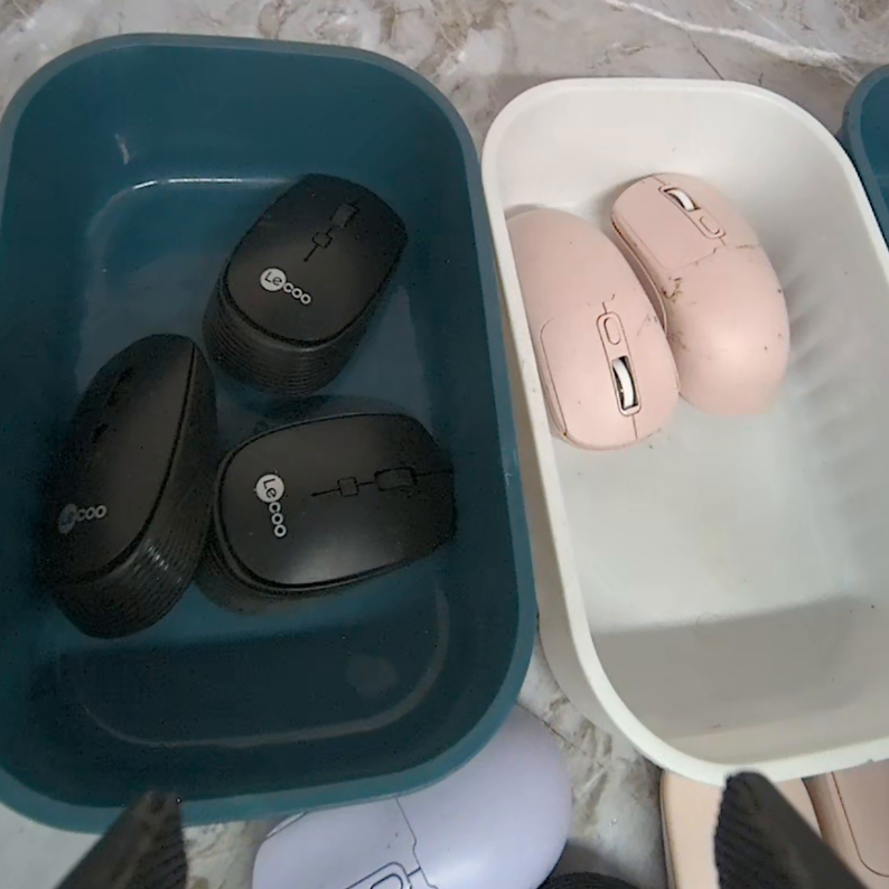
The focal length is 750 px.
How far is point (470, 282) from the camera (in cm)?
27.0
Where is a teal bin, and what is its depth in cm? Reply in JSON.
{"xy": [342, 698], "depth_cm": 26.1}
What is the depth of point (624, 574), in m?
0.300
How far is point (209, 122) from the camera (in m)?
0.300
